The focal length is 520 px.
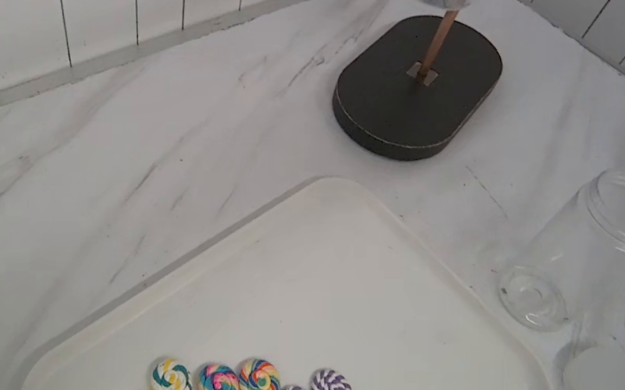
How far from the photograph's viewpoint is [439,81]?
1.790ft

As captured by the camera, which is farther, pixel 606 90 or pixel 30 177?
pixel 606 90

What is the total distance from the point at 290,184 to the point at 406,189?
10.1 cm

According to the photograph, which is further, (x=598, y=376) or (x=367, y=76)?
(x=367, y=76)

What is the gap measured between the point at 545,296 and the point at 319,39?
307mm

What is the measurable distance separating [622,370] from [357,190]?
217mm

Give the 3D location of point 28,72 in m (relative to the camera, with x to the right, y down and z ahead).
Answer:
(-0.271, -0.110, 0.456)

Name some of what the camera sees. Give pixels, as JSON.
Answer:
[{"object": "clear jar", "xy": [590, 255]}]

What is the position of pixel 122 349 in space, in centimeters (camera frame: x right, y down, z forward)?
(-12.6, 9.6, 33.4)

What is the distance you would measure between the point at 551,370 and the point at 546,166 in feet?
0.63

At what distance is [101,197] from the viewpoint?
0.40 meters

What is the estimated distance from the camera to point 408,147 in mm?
485

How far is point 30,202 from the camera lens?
37.6 centimetres

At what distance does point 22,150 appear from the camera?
0.40 meters

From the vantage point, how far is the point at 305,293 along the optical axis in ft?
1.30

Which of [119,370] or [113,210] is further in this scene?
[113,210]

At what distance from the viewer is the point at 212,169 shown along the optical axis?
43.8 cm

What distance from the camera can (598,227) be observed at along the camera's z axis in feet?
1.19
